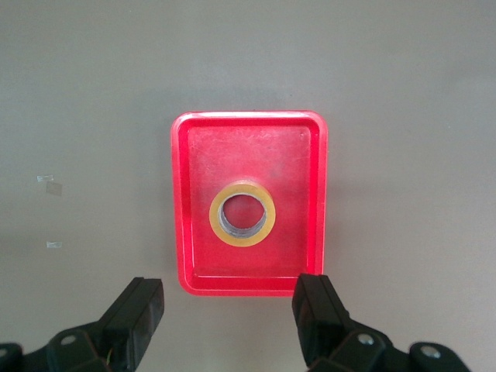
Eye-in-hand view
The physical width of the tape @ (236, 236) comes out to 11.4 cm.
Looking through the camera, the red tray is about 53.5 cm away.
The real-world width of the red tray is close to 26.3 cm.
